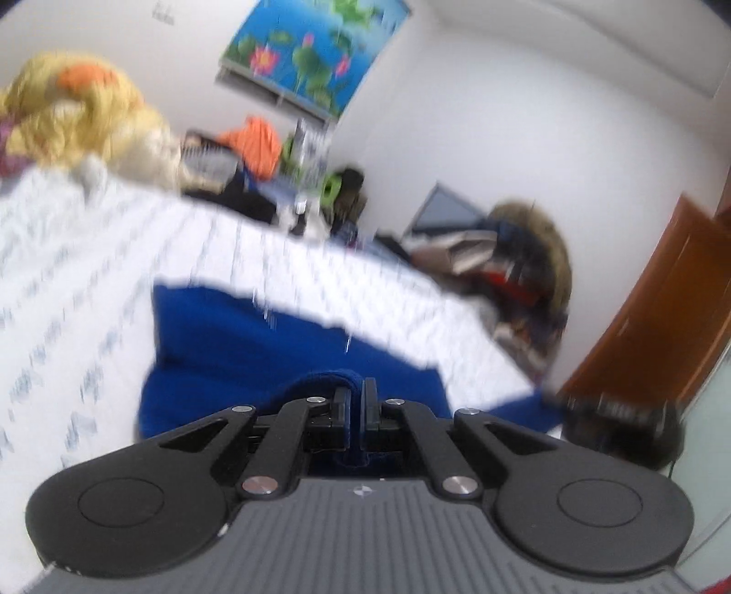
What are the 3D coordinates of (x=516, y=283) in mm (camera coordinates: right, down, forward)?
(924, -135, 1878)

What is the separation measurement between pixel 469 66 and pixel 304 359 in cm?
317.3

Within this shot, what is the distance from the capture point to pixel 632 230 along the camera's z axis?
5.735ft

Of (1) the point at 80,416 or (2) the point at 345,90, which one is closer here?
(1) the point at 80,416

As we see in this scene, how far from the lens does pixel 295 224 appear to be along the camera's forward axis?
1017mm

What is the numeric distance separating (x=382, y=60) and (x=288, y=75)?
97.0 centimetres

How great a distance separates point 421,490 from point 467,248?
2.00 meters

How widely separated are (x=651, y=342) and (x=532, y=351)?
1.00 metres

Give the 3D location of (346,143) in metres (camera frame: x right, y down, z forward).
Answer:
(-0.128, -1.486, 2.875)

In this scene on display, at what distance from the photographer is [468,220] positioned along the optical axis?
7.975ft

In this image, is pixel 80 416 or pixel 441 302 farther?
pixel 441 302

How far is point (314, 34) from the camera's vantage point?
1.92 meters

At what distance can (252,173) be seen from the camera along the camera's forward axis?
145.0 cm

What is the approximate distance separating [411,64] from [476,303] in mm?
2449

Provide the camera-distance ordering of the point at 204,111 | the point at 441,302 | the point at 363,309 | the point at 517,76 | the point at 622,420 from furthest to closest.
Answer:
the point at 517,76
the point at 204,111
the point at 441,302
the point at 363,309
the point at 622,420

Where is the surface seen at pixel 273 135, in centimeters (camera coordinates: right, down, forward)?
(-45.9, -89.5, 160.1)

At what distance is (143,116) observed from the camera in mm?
688

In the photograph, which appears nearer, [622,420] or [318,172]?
[622,420]

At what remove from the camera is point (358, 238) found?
130.3 centimetres

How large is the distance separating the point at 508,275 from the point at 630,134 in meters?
1.57

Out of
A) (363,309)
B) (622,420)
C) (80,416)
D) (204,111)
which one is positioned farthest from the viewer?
(204,111)

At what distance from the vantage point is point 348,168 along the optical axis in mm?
2975

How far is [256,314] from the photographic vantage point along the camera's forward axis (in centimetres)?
48.3
